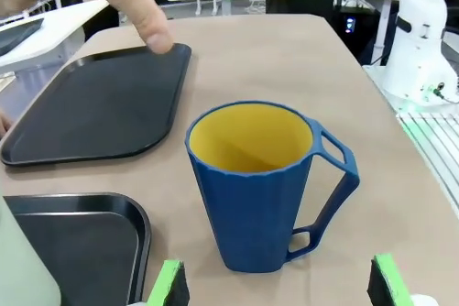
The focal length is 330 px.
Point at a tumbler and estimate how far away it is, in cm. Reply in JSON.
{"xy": [13, 269], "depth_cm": 15.8}
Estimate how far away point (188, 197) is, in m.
0.32
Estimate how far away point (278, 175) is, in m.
0.17
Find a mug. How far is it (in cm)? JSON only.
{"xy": [256, 197], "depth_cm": 18.1}
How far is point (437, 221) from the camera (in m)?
0.30
